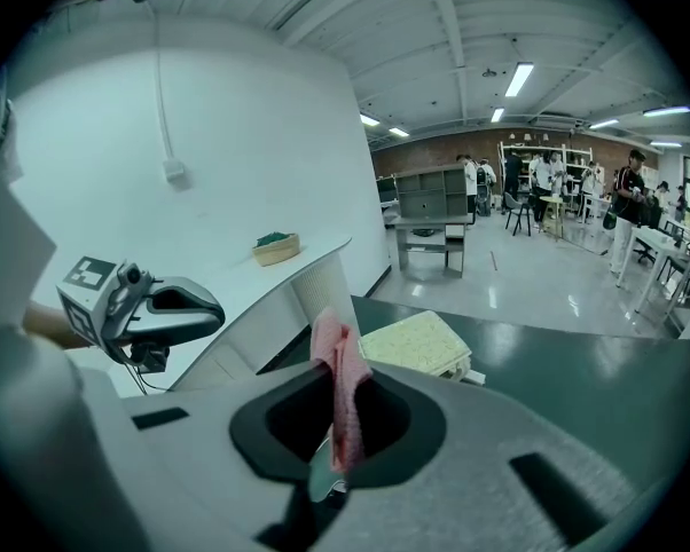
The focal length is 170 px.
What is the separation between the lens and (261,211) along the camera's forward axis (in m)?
0.943

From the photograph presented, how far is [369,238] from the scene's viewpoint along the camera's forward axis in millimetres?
1964

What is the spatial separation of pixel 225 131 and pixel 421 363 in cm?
143.4

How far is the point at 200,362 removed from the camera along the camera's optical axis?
1.013ft

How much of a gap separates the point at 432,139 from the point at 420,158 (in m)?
0.715

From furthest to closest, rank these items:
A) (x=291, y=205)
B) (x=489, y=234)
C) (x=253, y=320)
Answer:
(x=489, y=234)
(x=291, y=205)
(x=253, y=320)

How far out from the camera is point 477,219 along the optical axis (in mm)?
3585

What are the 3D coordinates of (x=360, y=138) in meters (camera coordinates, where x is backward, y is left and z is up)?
(-1.625, -0.181, 1.554)

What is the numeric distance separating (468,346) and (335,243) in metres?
0.994

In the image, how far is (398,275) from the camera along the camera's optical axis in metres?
2.395

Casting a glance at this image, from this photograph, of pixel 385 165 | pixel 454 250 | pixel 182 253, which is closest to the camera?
pixel 182 253

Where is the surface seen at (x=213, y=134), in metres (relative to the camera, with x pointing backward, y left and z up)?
(-0.618, 0.699, 0.757)

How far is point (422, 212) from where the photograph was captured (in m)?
2.159

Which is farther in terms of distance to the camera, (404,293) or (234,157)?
(404,293)

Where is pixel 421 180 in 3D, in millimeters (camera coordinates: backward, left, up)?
(-1919, -971, 1210)

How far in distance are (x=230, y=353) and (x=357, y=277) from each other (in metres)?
1.425

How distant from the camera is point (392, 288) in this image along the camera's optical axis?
2192 mm

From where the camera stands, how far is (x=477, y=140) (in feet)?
10.603

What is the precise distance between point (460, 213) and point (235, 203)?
2274mm

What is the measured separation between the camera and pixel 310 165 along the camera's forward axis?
3.834 feet

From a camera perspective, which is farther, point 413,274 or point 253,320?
point 413,274

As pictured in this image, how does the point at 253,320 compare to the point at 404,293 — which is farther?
the point at 404,293

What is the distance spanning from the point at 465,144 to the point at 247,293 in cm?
602.9
